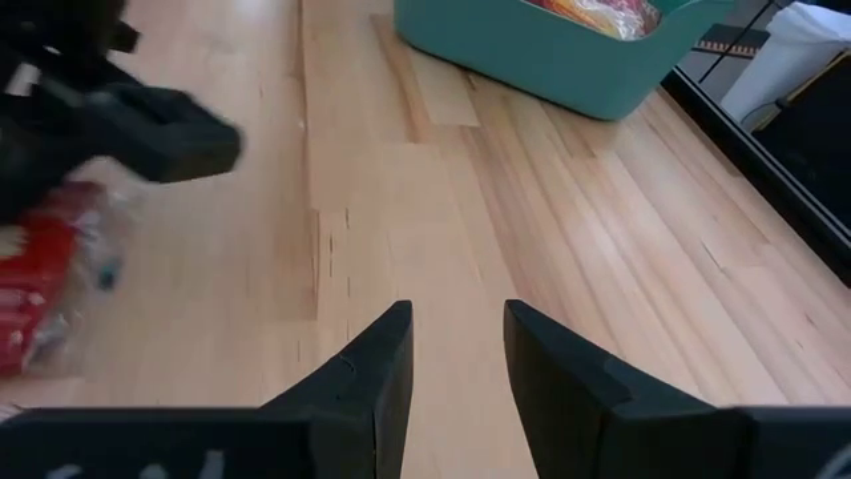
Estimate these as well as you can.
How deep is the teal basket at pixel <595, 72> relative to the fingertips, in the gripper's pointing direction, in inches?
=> 10.9 in ahead.
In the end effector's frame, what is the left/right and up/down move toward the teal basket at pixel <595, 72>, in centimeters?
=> The alignment correction needed for the teal basket at pixel <595, 72> in the gripper's own frame is 12.9 cm to the right and 6.2 cm up.
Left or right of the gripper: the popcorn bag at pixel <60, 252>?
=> That's left.
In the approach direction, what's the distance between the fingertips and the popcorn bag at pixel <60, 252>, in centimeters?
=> Roughly 7.3 cm ahead of the tips.
